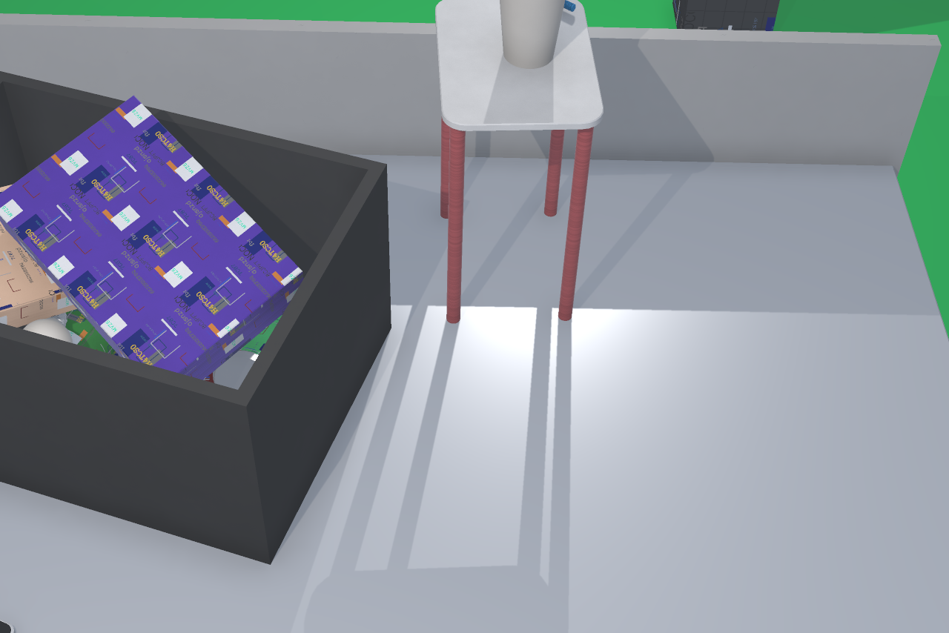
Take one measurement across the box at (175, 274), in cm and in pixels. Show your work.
Real size ≈ 23.0 cm
Edge pixels: (61, 148), (241, 347)
Size in pixels = √((241 − 61)² + (347 − 148)²) = 268 px
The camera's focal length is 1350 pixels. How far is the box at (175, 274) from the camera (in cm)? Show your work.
Distance = focal length × real size / size in pixels = 1350 × 23.0 / 268 = 115.9 cm
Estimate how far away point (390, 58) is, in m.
1.476
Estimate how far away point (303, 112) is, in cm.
153.0
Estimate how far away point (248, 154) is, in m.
1.254
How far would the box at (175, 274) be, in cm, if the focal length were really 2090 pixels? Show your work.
Distance = focal length × real size / size in pixels = 2090 × 23.0 / 268 = 179.4 cm
